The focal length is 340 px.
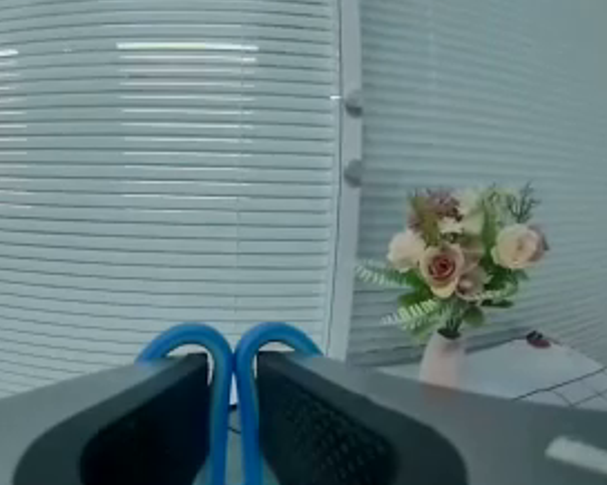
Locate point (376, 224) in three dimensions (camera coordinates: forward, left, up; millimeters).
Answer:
(563, -120, 28)

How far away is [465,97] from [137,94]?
1.854 feet

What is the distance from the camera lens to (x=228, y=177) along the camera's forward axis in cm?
48.6

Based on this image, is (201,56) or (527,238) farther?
(201,56)

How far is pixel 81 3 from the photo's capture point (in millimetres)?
368

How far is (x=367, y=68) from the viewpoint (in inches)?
19.96

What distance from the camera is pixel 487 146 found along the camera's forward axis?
23.38 inches

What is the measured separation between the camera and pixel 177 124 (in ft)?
1.479

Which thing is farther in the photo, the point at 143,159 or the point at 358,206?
the point at 358,206

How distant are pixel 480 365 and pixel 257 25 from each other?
69.6cm

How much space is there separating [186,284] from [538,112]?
756 mm

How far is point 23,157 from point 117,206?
0.179 meters

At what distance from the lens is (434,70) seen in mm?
539

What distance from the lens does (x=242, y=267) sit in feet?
1.711

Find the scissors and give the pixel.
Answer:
[219,430]

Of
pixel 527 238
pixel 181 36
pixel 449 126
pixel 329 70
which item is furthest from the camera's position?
pixel 449 126

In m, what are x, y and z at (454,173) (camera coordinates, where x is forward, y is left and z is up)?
(0.584, -0.271, 0.116)

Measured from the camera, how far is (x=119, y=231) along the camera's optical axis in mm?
463
